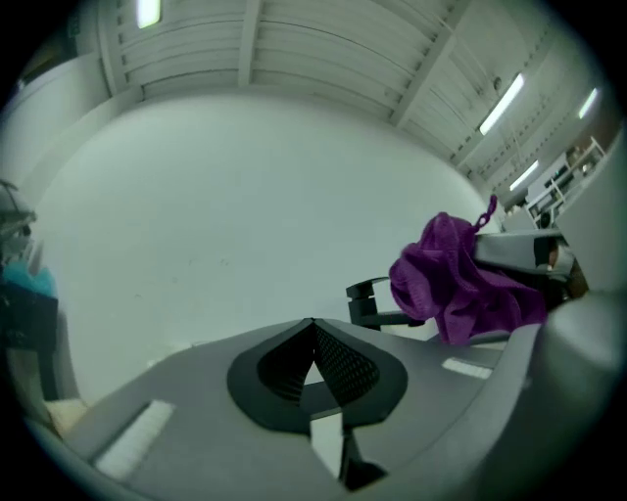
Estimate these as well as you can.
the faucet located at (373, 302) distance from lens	0.256m.
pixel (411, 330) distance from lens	0.332m.
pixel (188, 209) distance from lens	0.306m.
